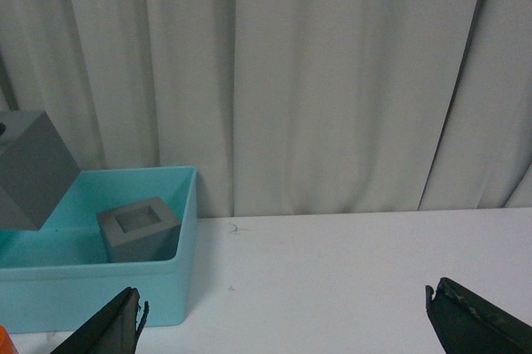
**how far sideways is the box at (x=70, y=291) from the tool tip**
left by 0.192 meters

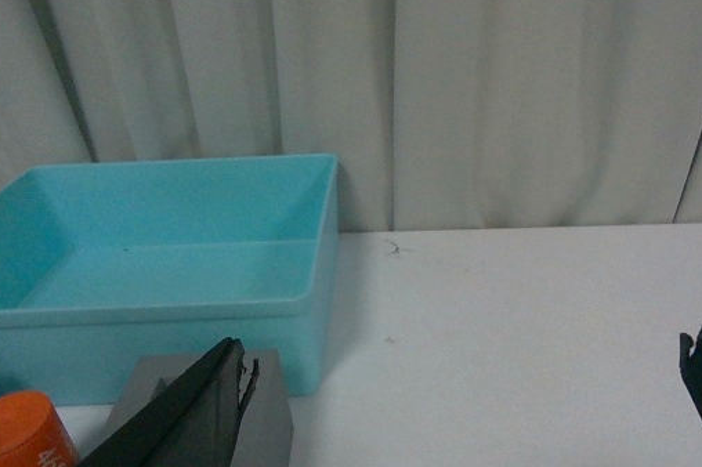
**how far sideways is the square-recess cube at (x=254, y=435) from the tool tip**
left by 0.088 meters

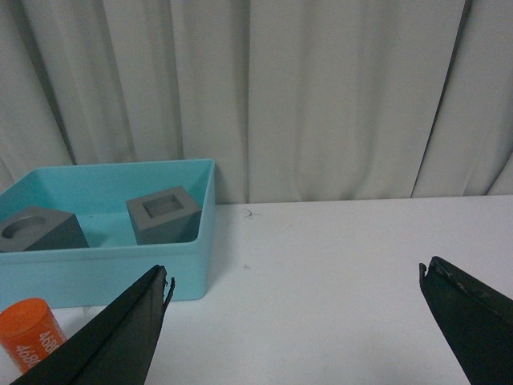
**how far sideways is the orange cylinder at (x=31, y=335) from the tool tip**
left by 0.223 meters

